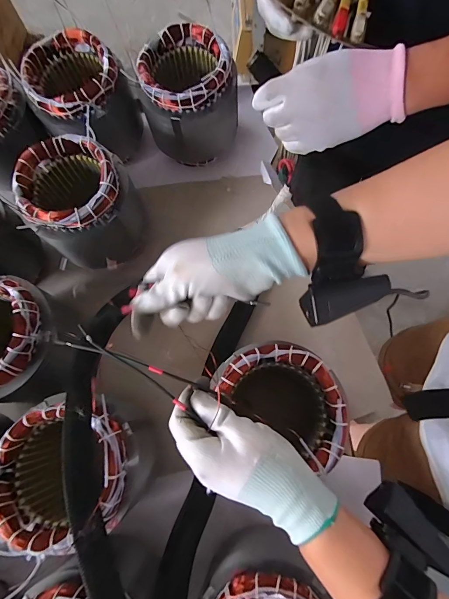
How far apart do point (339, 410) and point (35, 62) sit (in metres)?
0.649

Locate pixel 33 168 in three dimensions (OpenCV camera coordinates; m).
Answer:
(-0.266, -0.183, 0.464)

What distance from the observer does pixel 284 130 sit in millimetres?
378

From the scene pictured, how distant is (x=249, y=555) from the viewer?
351mm

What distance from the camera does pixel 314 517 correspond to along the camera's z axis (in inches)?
9.81

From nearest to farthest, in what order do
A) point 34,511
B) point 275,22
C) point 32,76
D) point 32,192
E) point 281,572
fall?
1. point 281,572
2. point 34,511
3. point 275,22
4. point 32,192
5. point 32,76

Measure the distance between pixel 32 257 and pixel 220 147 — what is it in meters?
0.377

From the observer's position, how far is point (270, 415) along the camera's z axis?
1.631 ft

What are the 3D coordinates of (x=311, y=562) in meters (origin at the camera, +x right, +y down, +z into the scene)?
(0.067, 0.202, 0.256)

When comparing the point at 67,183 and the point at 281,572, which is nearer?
the point at 281,572

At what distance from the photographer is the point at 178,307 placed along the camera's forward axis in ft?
0.990

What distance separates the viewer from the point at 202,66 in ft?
1.831

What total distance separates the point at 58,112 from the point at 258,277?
43.6cm

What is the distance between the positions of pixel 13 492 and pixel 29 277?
33.4 cm

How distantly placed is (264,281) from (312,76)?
224 mm

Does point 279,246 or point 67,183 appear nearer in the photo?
point 279,246

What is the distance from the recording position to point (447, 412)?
0.353 meters

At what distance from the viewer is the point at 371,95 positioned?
0.346 metres

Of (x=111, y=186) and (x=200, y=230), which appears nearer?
(x=111, y=186)

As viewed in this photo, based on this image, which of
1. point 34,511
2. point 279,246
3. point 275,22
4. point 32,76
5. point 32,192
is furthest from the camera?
point 32,76

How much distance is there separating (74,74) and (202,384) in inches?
22.23

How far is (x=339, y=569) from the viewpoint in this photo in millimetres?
245

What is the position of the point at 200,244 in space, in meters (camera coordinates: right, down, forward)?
(-0.021, -0.046, 0.281)
